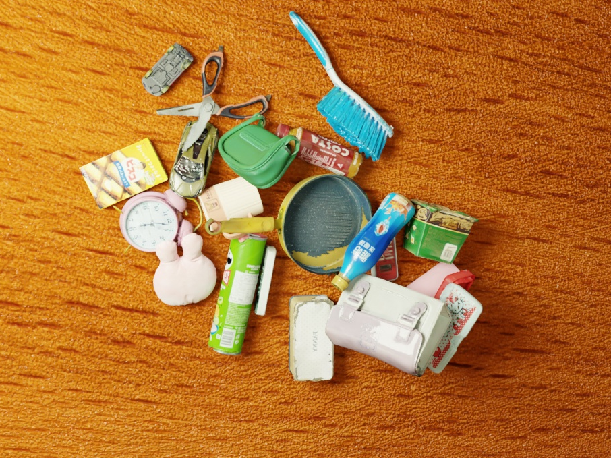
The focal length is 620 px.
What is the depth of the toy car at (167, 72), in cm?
114.8
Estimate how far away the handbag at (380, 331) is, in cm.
117.2
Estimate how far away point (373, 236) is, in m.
1.163
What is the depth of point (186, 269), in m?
1.144
